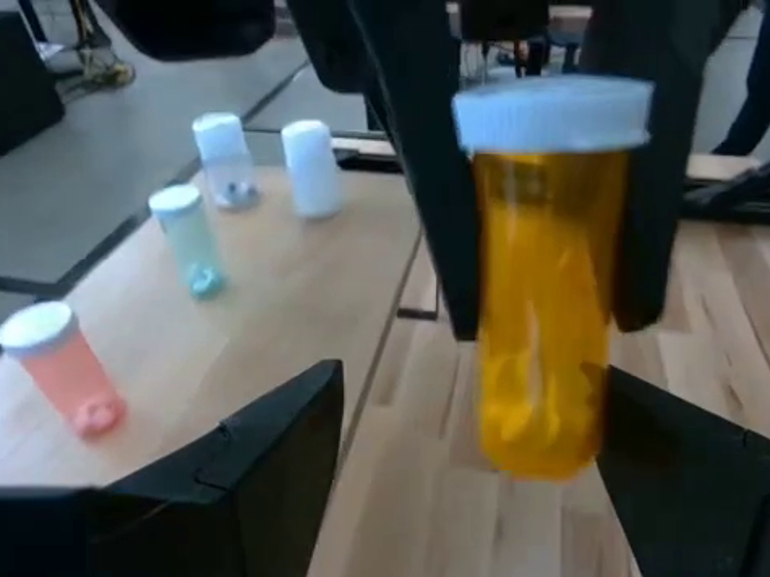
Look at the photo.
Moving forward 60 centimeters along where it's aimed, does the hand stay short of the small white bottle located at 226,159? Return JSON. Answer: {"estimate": false}
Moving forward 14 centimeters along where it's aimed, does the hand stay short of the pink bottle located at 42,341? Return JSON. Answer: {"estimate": false}
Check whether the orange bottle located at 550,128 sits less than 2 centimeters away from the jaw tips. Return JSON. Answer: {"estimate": false}
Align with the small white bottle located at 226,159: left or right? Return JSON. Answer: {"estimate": "left"}
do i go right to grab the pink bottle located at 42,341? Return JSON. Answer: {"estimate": false}
